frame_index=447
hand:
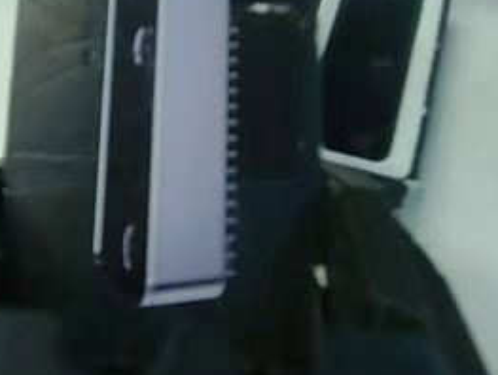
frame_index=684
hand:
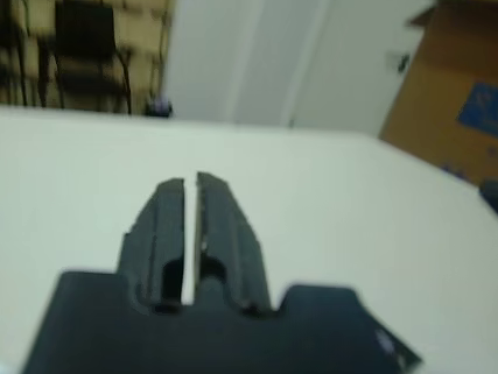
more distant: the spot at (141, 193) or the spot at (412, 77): spot at (412, 77)
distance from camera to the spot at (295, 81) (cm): 346
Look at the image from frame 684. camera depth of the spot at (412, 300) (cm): 38
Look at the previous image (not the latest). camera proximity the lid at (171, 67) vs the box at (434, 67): lid
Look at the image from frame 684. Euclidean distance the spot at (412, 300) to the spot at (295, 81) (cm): 328
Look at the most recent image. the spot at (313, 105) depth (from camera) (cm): 335
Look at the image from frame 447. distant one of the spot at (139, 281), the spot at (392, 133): spot at (392, 133)
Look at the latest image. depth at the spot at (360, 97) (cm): 294
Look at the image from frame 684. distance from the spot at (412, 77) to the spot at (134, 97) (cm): 209
